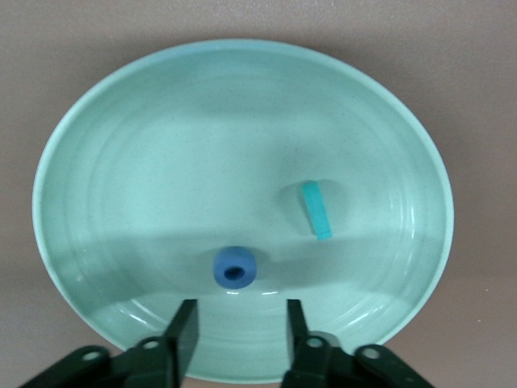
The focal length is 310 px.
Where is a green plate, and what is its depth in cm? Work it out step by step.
Pixel: (98, 145)
Edges: (51, 278), (429, 138)
Apparent size = √((429 − 51)² + (278 − 138)²) = 403 px
Real size ≈ 18.8 cm
Depth = focal length × real size ÷ apparent size = 310 × 18.8 ÷ 403 = 14.5 cm
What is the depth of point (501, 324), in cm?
21.5
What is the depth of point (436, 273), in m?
0.156
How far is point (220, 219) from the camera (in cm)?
16.8
